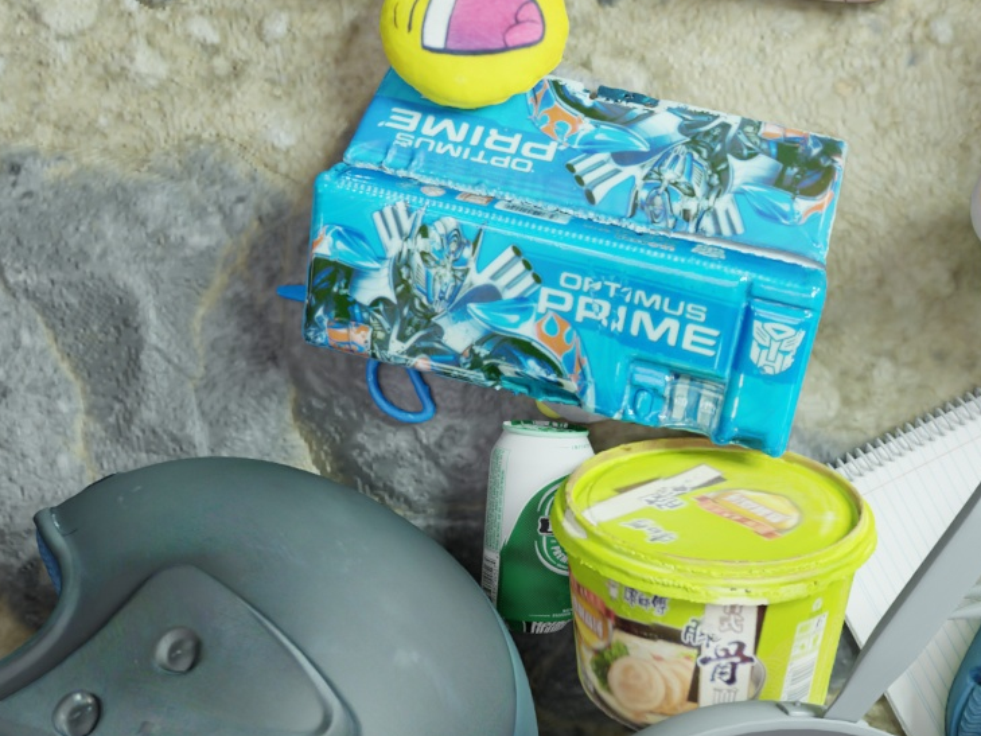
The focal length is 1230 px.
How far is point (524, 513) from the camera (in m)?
0.59
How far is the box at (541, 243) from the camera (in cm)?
59.0
